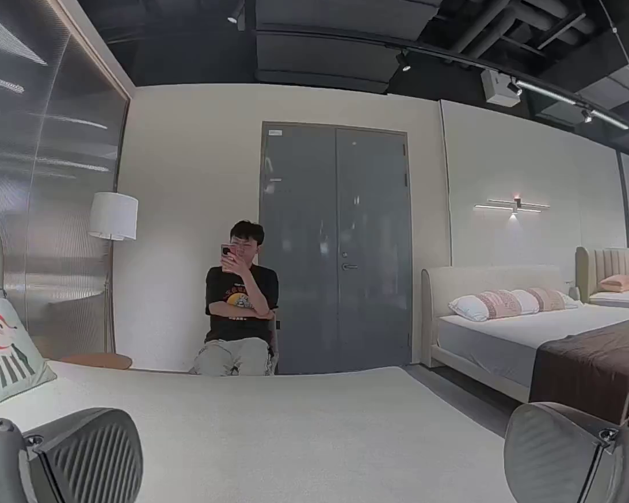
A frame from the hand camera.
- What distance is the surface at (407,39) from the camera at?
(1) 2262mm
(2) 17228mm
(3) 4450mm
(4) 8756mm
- 1
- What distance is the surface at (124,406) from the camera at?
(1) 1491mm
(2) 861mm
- 2
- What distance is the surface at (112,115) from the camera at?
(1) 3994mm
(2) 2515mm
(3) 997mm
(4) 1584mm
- 2
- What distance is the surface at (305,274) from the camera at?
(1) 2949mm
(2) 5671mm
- 1
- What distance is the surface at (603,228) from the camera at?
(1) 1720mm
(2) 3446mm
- 2
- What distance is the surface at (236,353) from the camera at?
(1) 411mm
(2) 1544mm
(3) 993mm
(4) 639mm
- 2
